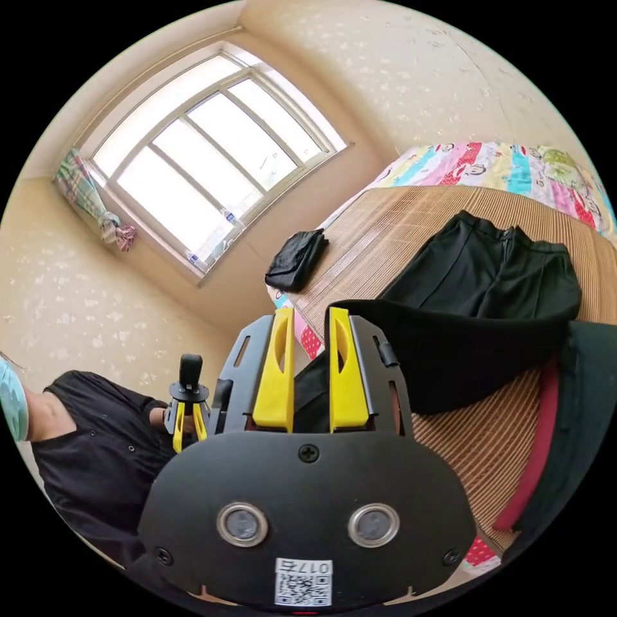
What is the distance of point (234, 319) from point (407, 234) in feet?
4.596

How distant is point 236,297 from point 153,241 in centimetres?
80.2

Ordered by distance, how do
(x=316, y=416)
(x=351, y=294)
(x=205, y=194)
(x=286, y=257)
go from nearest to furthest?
(x=316, y=416), (x=351, y=294), (x=286, y=257), (x=205, y=194)

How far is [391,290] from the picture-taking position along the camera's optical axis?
0.397 metres

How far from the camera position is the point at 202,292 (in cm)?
127.8

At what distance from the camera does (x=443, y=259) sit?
13.29 inches

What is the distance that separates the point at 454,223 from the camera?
13.64 inches

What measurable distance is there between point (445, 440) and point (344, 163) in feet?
5.863

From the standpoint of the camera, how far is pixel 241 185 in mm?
1170

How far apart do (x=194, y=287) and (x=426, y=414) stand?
1.526m

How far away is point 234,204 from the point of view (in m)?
1.214

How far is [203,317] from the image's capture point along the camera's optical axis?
1.366 meters

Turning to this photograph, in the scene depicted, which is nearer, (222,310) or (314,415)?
(314,415)

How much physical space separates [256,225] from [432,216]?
1152mm

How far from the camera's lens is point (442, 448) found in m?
0.173

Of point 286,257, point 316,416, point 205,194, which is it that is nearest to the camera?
point 316,416

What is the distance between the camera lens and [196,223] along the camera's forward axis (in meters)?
1.169

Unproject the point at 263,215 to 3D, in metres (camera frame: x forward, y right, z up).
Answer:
(1.200, -0.332, 0.749)

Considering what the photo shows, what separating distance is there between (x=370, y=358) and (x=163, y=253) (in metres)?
1.525

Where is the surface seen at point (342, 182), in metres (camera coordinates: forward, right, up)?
(1.253, 0.292, 1.124)

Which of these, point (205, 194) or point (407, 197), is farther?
point (205, 194)

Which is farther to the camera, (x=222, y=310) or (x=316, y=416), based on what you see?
(x=222, y=310)

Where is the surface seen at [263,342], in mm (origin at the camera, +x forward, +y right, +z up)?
(90, -23, -14)
